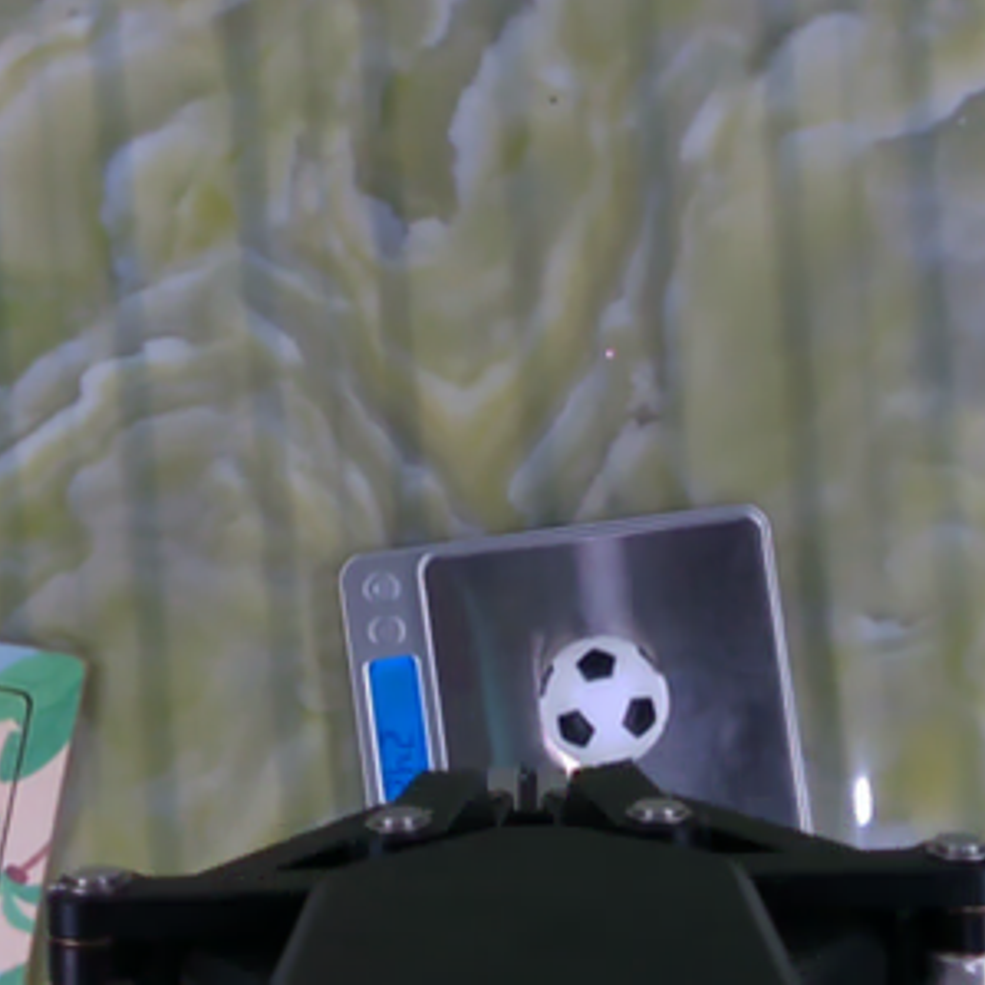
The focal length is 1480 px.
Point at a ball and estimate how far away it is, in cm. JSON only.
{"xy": [604, 683], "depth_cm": 42.4}
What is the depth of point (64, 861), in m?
0.446
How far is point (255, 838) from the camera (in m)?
0.445
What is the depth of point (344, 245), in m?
0.444
